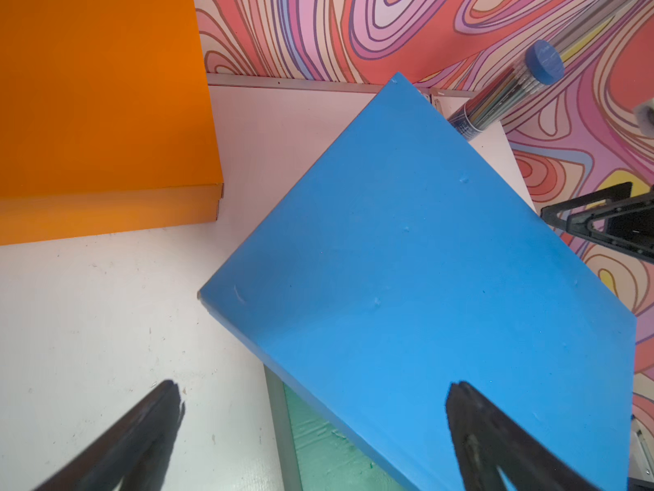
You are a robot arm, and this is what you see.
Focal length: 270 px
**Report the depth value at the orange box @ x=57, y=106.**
23.1 cm.

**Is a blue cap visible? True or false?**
True.

